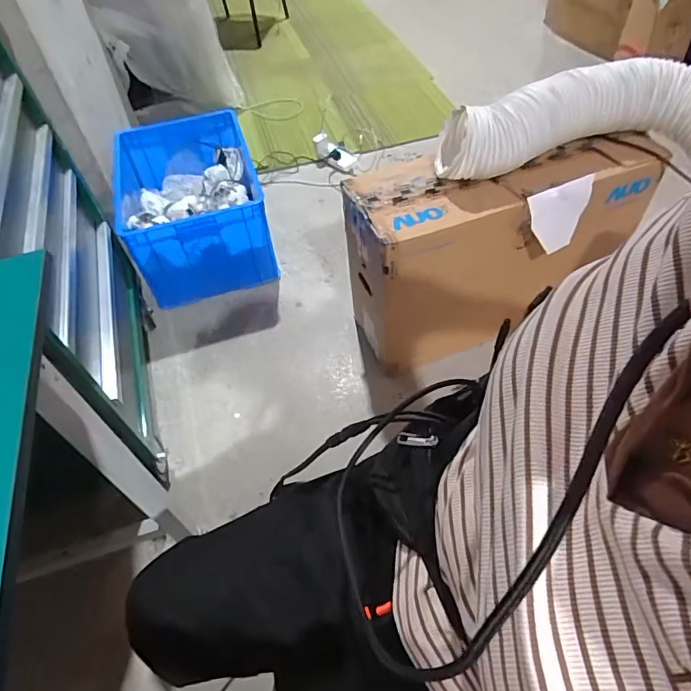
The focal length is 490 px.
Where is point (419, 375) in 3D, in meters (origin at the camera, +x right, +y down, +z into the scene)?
(0.206, 0.084, 1.367)

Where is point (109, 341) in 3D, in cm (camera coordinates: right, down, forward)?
(-62.1, -1.2, 129.2)

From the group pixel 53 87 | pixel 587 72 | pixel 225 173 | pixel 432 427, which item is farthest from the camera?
pixel 225 173

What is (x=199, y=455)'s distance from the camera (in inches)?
47.90

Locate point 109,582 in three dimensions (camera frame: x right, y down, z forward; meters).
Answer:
(-0.499, 0.503, 1.039)

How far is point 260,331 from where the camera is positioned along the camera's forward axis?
1466 millimetres

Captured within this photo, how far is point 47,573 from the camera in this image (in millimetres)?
973

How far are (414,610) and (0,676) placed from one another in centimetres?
89.3

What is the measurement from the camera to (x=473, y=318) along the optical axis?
128.7cm

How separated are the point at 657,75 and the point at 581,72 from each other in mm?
164

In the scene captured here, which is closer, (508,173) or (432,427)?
(432,427)

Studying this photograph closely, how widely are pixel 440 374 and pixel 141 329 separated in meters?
0.866

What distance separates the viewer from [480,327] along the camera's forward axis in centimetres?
132.0

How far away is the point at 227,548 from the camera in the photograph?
1.741 feet

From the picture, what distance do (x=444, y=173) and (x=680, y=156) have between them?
0.527 metres

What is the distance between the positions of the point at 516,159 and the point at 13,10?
1.232 meters

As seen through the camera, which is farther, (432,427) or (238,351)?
(238,351)

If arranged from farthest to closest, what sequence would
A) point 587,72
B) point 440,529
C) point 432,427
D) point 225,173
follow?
point 225,173
point 587,72
point 432,427
point 440,529

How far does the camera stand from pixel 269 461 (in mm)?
1189

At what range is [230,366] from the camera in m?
1.401

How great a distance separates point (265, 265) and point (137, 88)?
3.989ft

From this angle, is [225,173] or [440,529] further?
[225,173]

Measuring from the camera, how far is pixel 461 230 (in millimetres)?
1030
